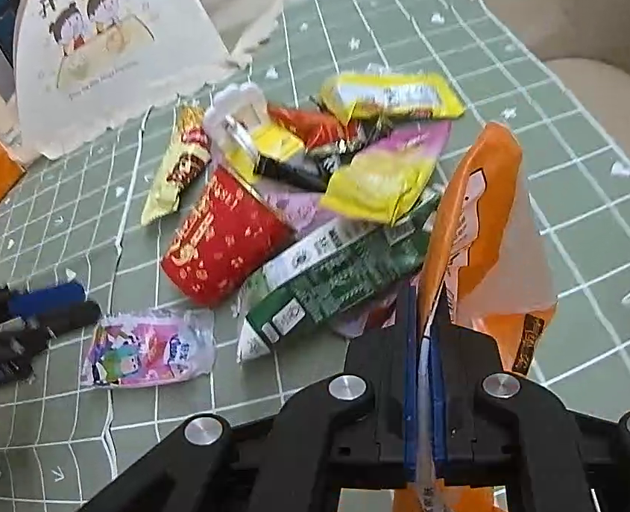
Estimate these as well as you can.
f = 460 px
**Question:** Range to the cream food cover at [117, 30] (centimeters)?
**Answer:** Close to 52.3 cm.

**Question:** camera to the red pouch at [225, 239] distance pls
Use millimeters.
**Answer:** Somewhere near 302 mm.

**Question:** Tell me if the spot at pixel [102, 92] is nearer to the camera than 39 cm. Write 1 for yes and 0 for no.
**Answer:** 0

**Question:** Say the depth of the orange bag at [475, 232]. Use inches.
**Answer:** Approximately 4.7 in.

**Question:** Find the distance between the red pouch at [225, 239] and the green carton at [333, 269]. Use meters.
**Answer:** Somewhere around 0.081 m.

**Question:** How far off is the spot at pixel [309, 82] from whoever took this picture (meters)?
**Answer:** Close to 0.462 m.

